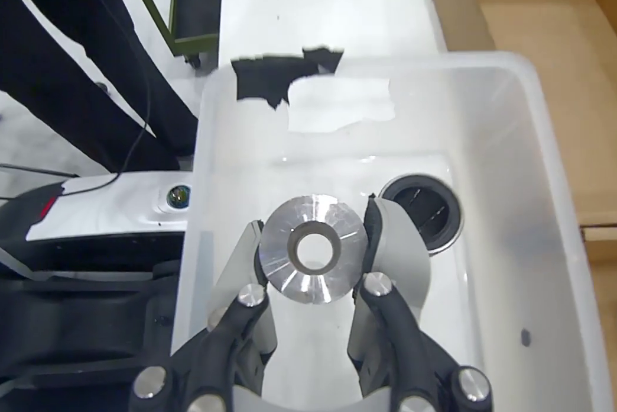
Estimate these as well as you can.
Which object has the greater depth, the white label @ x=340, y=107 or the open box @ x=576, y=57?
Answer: the open box
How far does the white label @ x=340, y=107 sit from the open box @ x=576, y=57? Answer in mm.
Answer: 276 millimetres
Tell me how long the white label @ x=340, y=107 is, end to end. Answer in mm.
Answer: 71 millimetres
